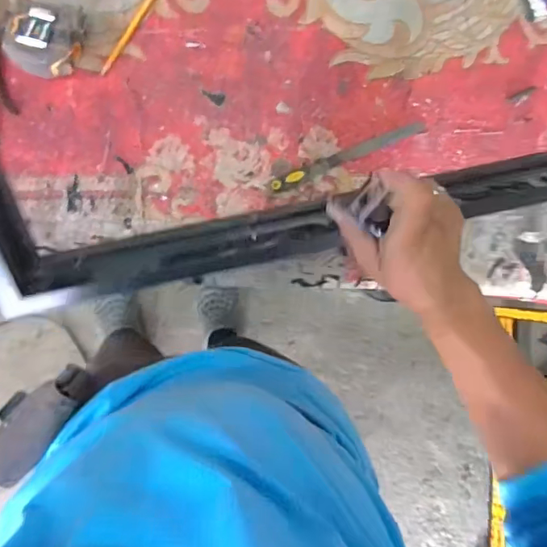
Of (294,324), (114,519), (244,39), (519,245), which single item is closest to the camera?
(114,519)

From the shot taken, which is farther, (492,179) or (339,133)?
(339,133)

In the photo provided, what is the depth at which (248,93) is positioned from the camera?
629 mm

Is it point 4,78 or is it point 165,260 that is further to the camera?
point 4,78

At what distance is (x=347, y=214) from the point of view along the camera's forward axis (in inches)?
16.20

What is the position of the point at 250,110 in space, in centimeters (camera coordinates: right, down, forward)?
(-3.0, -21.3, 62.7)

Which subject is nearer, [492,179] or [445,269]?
[445,269]

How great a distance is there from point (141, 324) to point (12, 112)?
844mm

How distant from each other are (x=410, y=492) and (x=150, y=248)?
134.3cm

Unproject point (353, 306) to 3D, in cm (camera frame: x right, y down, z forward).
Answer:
(22.5, 8.4, 144.4)

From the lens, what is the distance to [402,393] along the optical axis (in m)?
1.49

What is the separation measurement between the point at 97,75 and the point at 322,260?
1.191ft

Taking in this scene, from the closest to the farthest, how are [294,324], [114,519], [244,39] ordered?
[114,519] < [244,39] < [294,324]

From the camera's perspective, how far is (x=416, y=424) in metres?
1.49

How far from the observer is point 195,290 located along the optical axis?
1308mm

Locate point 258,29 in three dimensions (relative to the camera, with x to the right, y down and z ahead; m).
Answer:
(-0.020, -0.324, 0.633)

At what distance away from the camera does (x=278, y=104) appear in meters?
0.64

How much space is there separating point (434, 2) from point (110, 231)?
549 millimetres

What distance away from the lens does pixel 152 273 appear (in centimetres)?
45.0

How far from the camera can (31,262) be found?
0.42m

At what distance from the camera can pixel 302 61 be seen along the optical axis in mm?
641

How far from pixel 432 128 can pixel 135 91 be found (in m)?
0.40

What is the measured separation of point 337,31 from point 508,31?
0.836 ft
